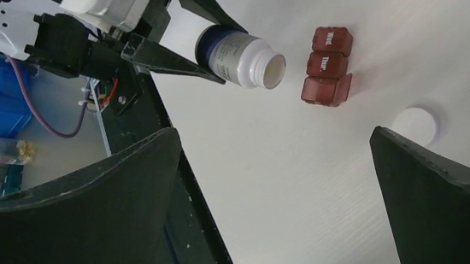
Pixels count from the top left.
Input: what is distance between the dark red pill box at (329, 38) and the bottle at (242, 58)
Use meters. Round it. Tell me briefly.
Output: Straight-line distance, the dark red pill box at (329, 38) to the bottle at (242, 58): 0.11 meters.
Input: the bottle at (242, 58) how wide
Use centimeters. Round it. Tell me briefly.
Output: The real width of the bottle at (242, 58) is roughly 5 centimeters.
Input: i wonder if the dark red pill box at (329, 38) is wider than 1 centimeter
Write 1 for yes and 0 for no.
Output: 1
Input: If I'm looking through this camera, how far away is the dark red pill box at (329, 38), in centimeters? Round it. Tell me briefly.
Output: Looking through the camera, the dark red pill box at (329, 38) is about 36 centimeters away.
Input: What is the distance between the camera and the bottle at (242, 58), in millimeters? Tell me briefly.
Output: In camera coordinates, the bottle at (242, 58) has a depth of 306 millimeters.
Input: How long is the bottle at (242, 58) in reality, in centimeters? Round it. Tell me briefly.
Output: At full length, the bottle at (242, 58) measures close to 9 centimeters.
